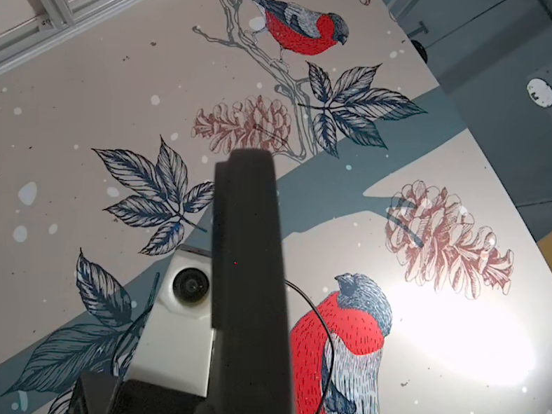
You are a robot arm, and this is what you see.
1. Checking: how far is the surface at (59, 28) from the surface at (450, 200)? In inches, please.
28.3
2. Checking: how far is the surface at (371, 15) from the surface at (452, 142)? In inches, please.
10.1
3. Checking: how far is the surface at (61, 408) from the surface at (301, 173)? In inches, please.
19.9
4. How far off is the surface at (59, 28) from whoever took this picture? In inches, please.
29.5
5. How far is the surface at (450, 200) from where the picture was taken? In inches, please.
33.1
